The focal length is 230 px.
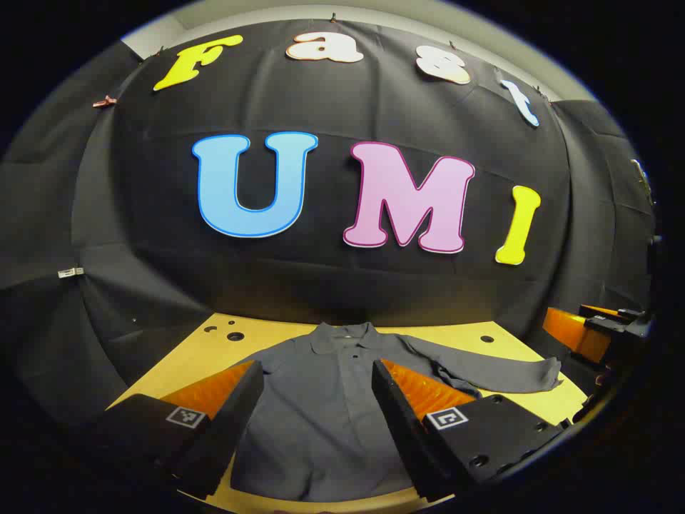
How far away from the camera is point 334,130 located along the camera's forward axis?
488 mm

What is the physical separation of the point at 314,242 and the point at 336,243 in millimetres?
58

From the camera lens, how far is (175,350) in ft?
1.418

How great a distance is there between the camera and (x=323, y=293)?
2.160ft

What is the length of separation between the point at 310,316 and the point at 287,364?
0.232 meters

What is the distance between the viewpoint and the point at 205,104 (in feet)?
1.382

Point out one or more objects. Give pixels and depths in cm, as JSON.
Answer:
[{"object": "yellow table", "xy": [191, 357], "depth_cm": 43.0}, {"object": "dark grey long-sleeved shirt", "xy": [320, 414], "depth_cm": 33.1}]

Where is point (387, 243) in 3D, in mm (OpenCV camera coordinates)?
(121, -42, 598)

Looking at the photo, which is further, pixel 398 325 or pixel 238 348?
pixel 398 325

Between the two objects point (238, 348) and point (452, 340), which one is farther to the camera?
point (452, 340)

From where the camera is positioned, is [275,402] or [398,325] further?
[398,325]

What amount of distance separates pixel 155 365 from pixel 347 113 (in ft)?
2.808

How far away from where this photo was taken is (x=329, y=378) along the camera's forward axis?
17.69 inches

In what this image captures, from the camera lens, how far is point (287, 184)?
527 mm

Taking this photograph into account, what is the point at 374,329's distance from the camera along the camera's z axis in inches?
26.82

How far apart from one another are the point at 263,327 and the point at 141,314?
463mm

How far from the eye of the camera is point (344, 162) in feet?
1.699

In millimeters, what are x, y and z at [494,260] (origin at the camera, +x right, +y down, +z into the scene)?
(506, 10, 636)
